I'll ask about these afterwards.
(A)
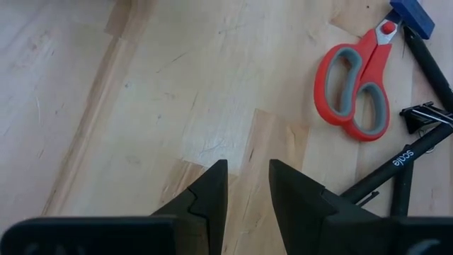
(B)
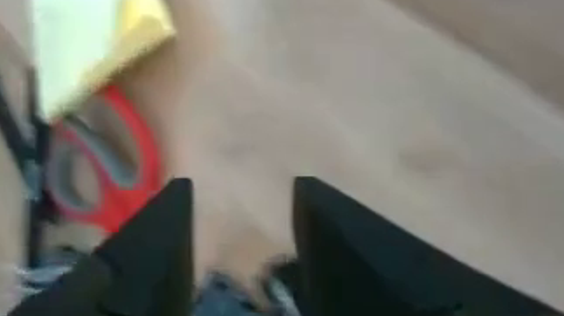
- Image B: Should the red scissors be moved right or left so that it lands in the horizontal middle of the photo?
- right
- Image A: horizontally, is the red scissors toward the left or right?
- right
